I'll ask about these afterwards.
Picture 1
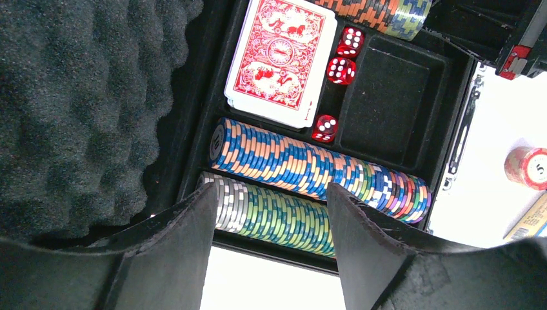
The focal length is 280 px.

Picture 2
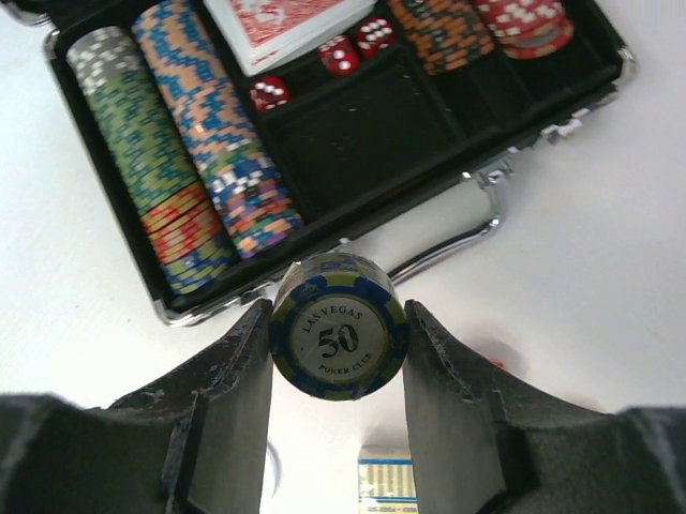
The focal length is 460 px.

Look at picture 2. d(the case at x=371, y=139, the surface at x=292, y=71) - 6cm
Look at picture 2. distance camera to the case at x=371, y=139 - 28cm
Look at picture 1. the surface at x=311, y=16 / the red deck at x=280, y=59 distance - 4cm
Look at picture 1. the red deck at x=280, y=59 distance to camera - 21cm
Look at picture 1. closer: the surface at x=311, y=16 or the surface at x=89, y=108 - the surface at x=89, y=108
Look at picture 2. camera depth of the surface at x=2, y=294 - 31cm
